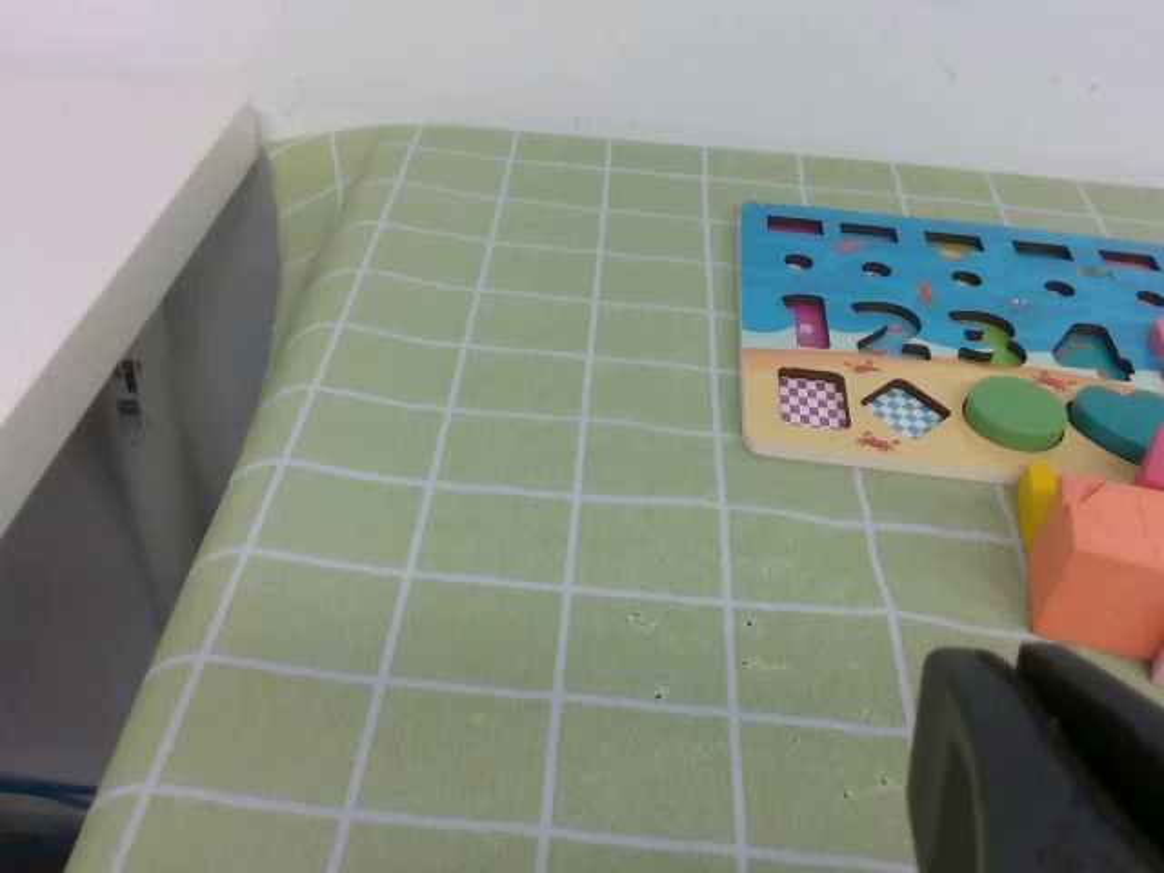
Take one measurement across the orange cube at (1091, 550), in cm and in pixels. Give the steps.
Physical size ≈ 5.1 cm
Edges: (1091, 477), (1091, 648)
Size in the image = 648 - 477 = 171 px
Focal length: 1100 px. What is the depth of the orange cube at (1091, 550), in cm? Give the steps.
Distance from the camera = focal length · physical size / size in the image = 1100 · 5.1 / 171 = 32.8 cm
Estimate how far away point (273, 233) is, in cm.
66.7
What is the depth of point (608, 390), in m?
0.426
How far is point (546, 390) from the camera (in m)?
0.424
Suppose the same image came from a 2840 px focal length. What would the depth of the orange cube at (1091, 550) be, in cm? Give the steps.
Distance from the camera = focal length · physical size / size in the image = 2840 · 5.1 / 171 = 84.7 cm
